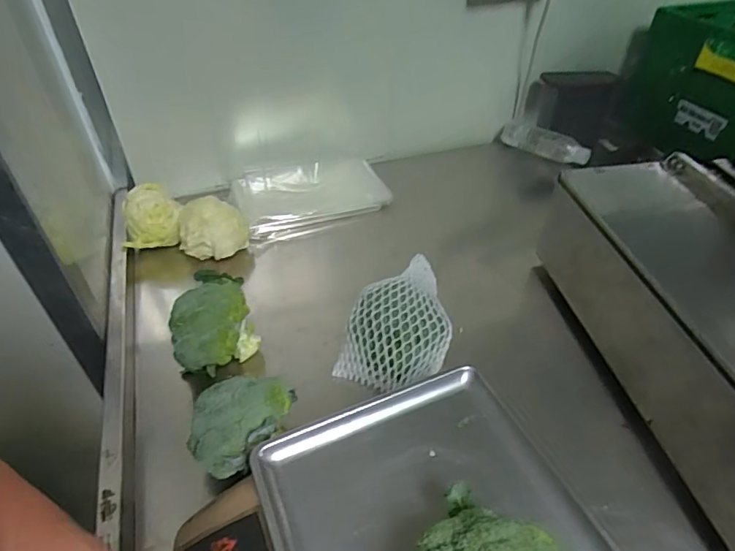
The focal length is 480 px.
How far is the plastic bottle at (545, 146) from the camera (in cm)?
117.1
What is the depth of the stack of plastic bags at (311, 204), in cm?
98.1
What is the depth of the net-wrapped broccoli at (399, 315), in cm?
63.4
